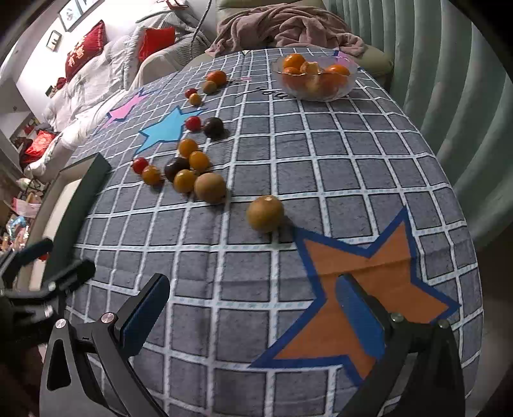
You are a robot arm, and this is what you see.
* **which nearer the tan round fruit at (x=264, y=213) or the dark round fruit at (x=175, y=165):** The tan round fruit.
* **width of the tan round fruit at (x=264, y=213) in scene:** 2.4 centimetres.
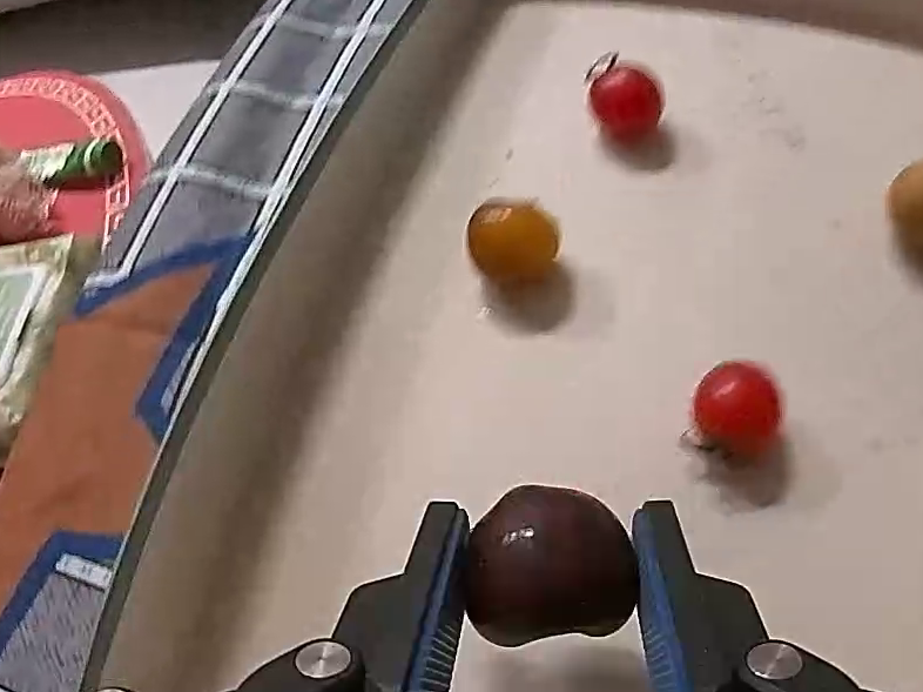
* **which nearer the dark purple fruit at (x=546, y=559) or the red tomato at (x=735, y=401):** The dark purple fruit.
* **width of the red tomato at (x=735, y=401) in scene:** 1.9 centimetres.
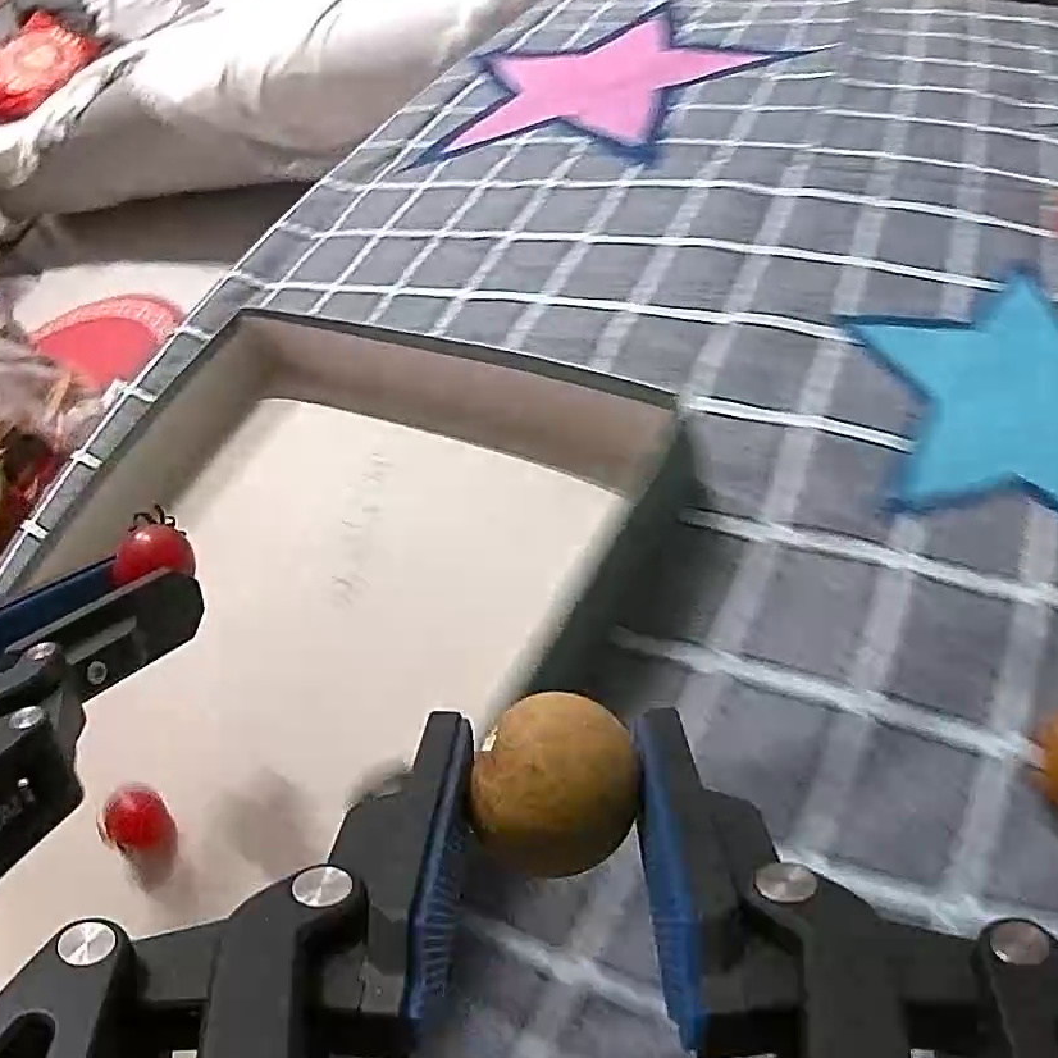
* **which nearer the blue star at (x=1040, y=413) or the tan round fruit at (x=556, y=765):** The tan round fruit.
